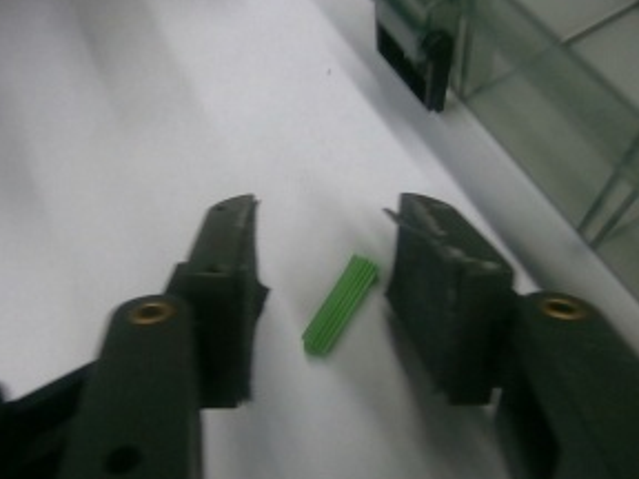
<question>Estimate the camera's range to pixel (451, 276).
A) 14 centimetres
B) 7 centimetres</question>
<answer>B)</answer>
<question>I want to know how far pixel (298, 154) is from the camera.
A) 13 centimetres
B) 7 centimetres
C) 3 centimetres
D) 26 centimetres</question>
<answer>A)</answer>
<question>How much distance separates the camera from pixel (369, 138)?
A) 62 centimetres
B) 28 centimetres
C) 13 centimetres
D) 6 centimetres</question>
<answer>C)</answer>
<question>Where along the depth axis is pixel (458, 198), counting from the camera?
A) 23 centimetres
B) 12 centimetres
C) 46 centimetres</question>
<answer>B)</answer>
